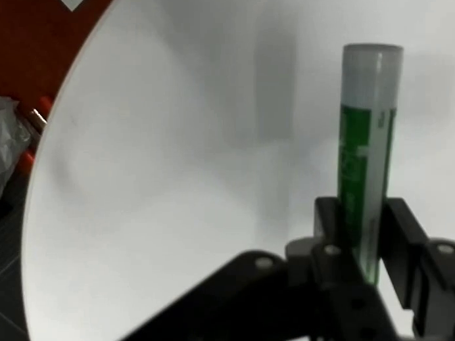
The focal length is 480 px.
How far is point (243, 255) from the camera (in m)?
0.124
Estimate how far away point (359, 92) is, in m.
0.140
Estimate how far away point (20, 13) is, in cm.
92.7
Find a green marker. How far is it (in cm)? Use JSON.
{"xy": [371, 59], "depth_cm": 13.6}
